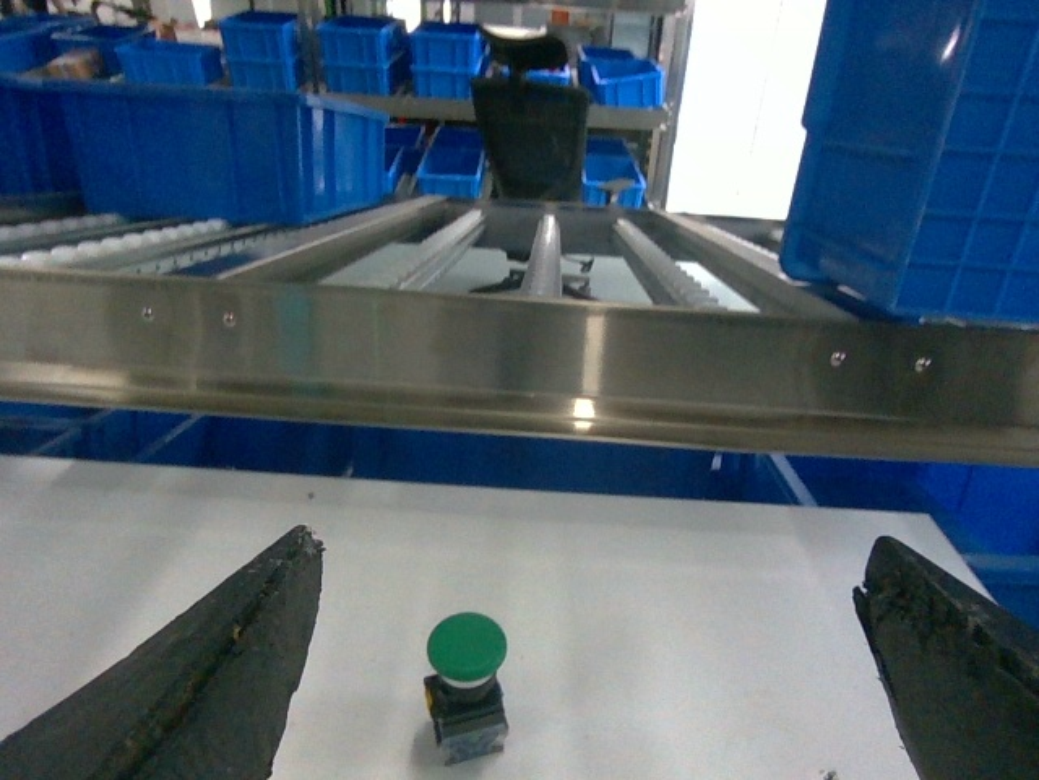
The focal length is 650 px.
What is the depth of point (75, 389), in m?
0.47
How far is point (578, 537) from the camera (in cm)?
49.9
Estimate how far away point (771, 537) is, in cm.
51.8
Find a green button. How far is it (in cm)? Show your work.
Position in the image: (466, 641)
Opposite edges: (427, 647), (505, 647)
Size in pixels = 505 - 427 = 78 px
True size: about 3.7 cm
Depth = focal length * true size / size in pixels = 650 * 3.7 / 78 = 30.8 cm
